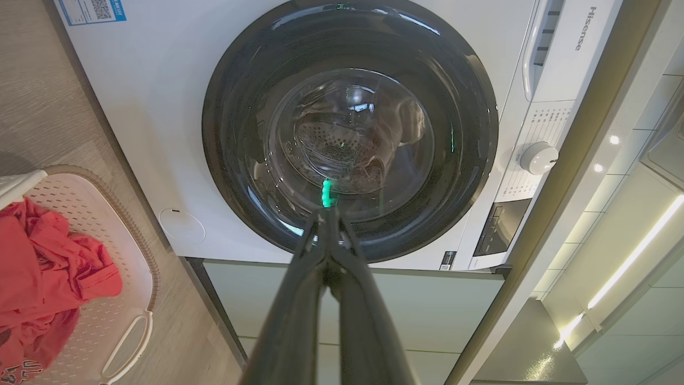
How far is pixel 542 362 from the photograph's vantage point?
1.371 meters

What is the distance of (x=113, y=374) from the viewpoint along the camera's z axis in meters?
0.371

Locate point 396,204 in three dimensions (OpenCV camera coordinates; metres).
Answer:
(0.105, 0.024, 0.536)

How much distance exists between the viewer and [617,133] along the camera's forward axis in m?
0.394

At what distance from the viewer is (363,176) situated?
20.54 inches

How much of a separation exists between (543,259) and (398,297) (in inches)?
13.59

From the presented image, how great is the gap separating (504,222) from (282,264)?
0.506m

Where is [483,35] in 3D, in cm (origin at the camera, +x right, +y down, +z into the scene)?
(18.6, -20.7, 35.3)

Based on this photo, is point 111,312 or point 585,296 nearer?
point 111,312

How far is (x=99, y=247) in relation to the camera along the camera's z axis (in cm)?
41.9

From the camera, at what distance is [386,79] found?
0.403 meters

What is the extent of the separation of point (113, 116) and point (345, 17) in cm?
45.1

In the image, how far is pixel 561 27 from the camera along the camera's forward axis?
1.120 ft

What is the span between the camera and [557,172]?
490mm

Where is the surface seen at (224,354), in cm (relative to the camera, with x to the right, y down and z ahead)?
(-45.2, 62.3, 105.6)

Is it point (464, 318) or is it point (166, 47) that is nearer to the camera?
point (166, 47)

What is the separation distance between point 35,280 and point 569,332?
1962 millimetres

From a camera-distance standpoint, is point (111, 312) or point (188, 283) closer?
point (111, 312)

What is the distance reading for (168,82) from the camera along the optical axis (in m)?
0.423

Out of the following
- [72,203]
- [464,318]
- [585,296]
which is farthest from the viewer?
[585,296]

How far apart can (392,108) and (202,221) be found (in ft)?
1.534

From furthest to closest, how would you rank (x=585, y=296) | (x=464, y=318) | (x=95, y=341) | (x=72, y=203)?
1. (x=585, y=296)
2. (x=464, y=318)
3. (x=95, y=341)
4. (x=72, y=203)

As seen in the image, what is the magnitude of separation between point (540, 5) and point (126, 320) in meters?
0.746
